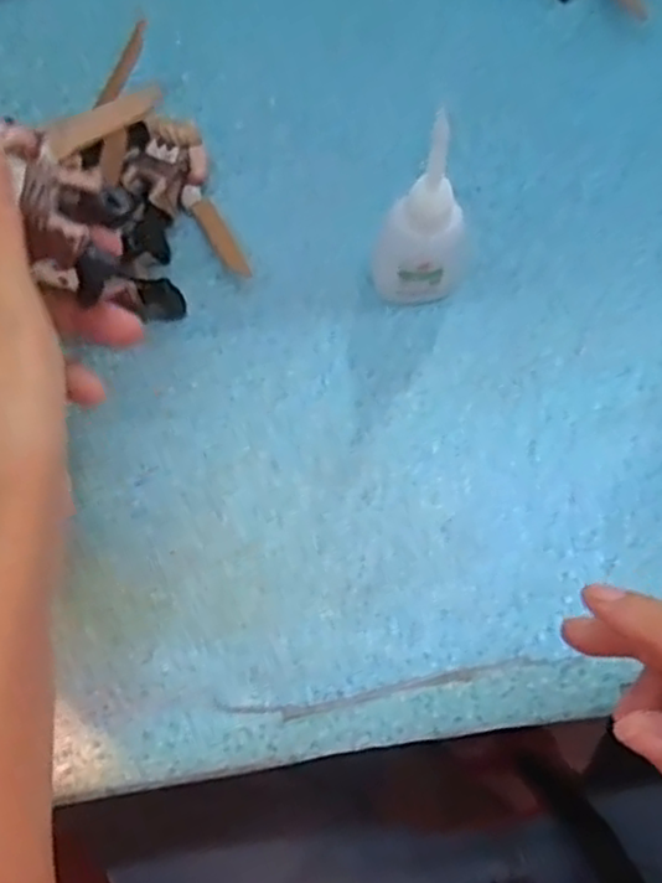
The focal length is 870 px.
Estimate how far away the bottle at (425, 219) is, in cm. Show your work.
Edges: (440, 109), (440, 300)
Actual size ≈ 6.7 cm
Size in the image = 300 - 109 = 191 px
Distance = focal length × actual size / size in the image = 870 × 6.7 / 191 = 30.5 cm
